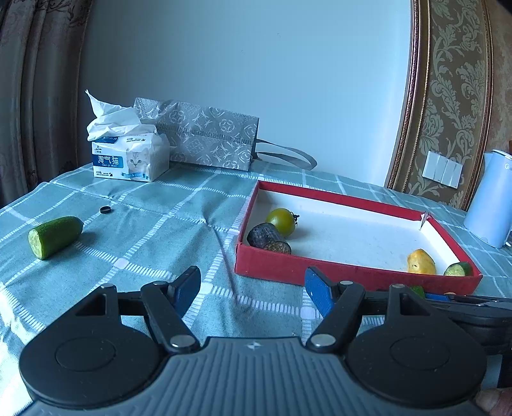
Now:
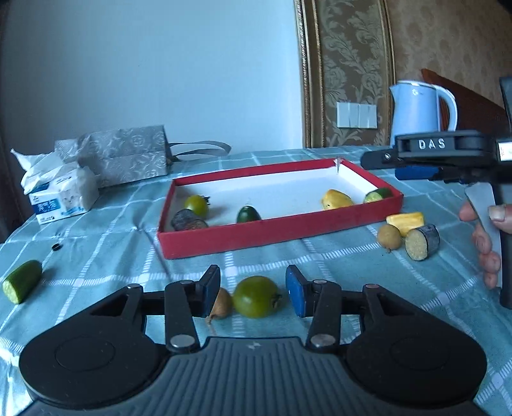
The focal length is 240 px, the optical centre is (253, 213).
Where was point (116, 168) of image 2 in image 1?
[195, 146]
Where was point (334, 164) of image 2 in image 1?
[420, 218]
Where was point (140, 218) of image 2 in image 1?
[211, 211]
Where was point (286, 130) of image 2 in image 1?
[372, 163]
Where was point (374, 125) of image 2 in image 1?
[455, 185]
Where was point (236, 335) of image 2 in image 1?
hidden
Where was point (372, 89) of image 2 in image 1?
[463, 147]
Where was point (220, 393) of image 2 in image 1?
on the gripper
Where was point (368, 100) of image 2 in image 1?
[457, 158]
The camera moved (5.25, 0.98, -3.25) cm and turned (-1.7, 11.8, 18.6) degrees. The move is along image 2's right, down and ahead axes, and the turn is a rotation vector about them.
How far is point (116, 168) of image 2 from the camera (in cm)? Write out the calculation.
Match in image 1: (195, 146)
Lens distortion: too large to triangulate
Depth: about 47.0 cm
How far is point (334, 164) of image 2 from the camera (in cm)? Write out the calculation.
Match in image 1: (420, 218)
Lens distortion: too large to triangulate
Depth: about 44.7 cm
